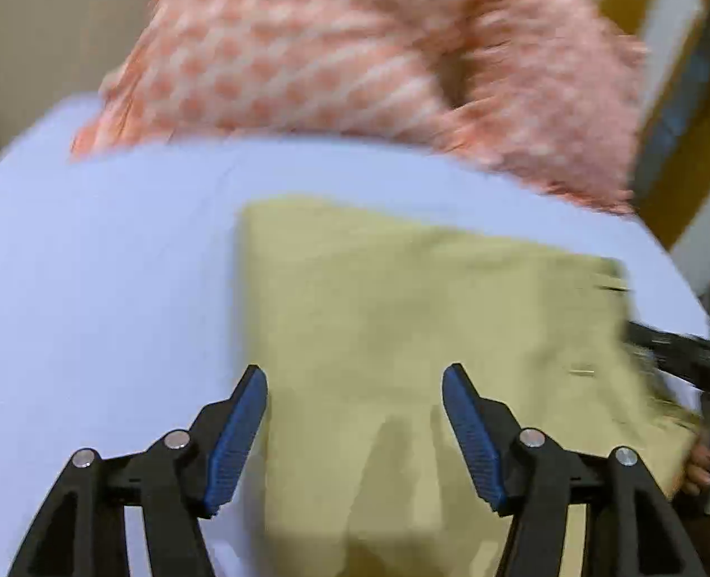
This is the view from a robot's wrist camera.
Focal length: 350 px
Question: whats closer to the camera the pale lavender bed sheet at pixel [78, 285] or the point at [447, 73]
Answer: I'd say the pale lavender bed sheet at pixel [78, 285].

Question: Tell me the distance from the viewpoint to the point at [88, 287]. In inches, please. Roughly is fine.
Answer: Close to 7 inches.

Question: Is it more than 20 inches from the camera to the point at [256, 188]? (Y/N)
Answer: N

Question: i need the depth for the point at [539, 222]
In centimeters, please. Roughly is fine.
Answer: Estimated at 38 centimeters.

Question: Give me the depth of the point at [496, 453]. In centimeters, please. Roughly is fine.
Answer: 7 centimeters, roughly.

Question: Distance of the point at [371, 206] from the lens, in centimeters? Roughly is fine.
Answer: Roughly 30 centimeters.

